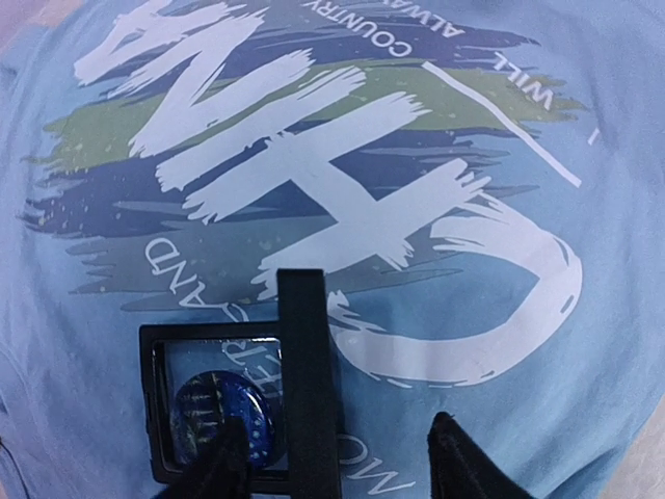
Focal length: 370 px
How far away from the viewer does pixel (361, 291) sit?
Answer:
Roughly 14.3 centimeters
How far from pixel (245, 193) is pixel (395, 264)?
Answer:
Roughly 7.1 centimeters
What's the distance to pixel (380, 42) from the camera position?
Answer:
Roughly 17.2 centimeters
Judging from the image, how far is pixel (380, 42) from pixel (62, 209)?
Answer:
Roughly 20.0 centimeters
